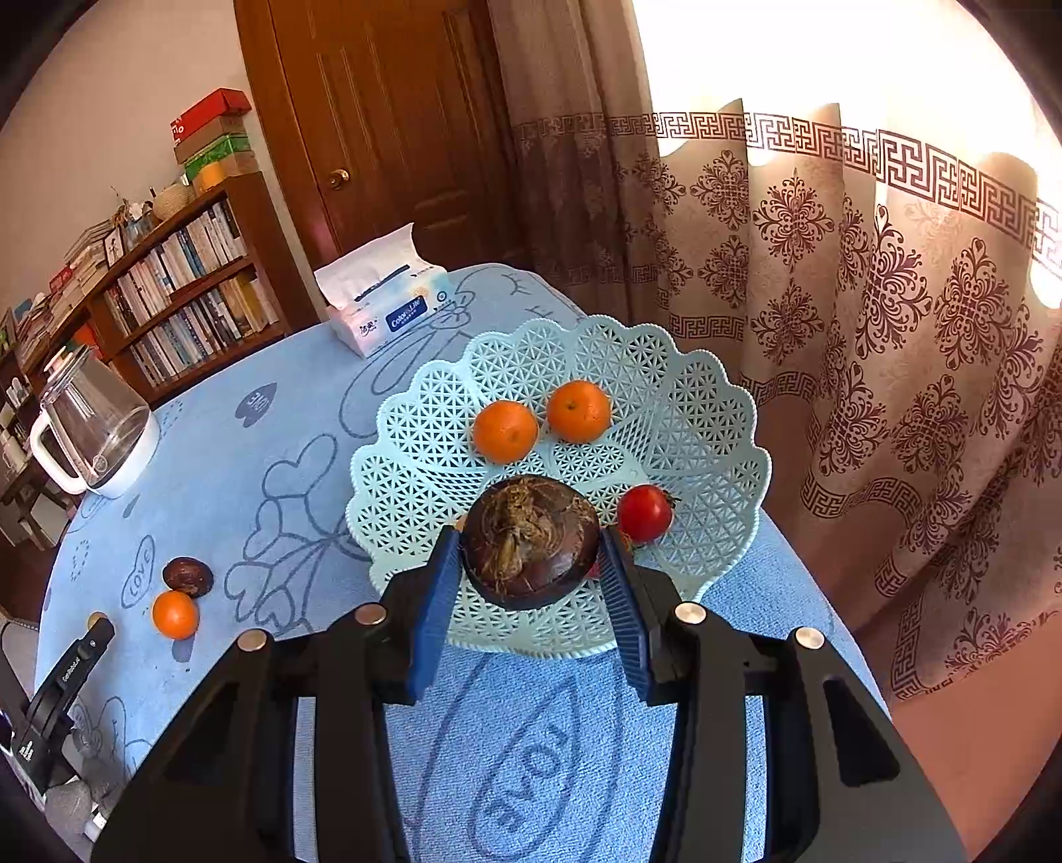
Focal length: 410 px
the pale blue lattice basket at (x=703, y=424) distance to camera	8.6 inches
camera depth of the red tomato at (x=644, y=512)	7.6 inches
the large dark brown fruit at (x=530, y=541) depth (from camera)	4.2 inches
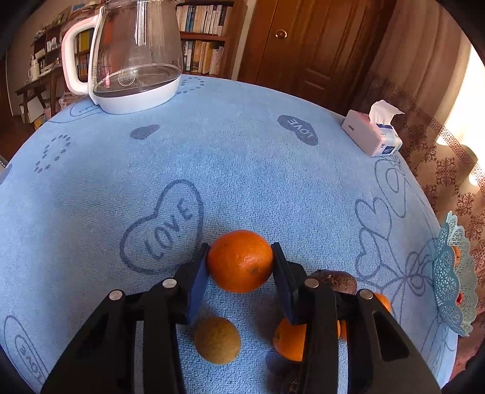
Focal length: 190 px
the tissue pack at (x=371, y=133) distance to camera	10.0 inches
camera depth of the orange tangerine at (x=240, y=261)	3.7 inches
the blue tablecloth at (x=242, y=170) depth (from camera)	7.0 inches
